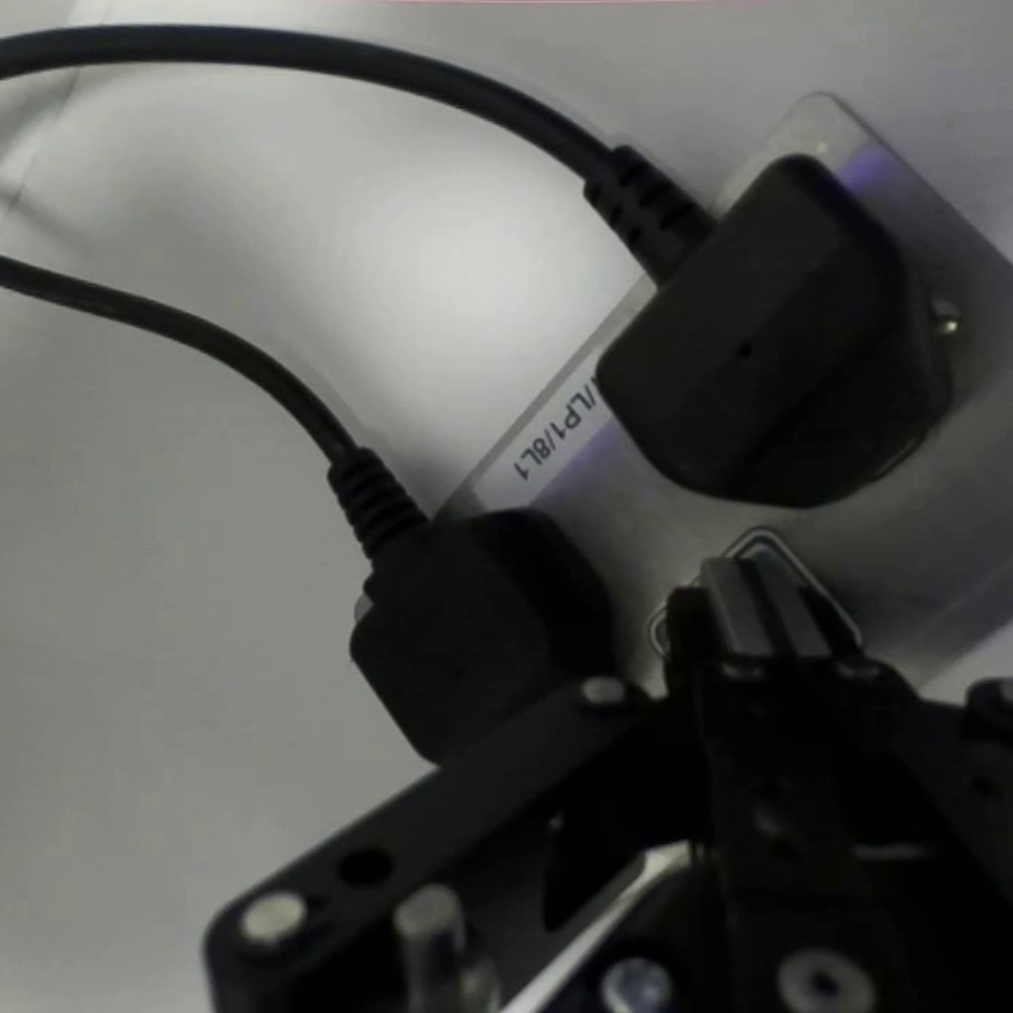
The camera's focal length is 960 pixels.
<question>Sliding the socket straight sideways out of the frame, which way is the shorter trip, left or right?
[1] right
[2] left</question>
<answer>1</answer>
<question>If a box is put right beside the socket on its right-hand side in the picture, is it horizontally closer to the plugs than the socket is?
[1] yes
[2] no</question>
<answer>2</answer>
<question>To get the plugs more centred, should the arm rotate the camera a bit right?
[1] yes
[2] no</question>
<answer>1</answer>
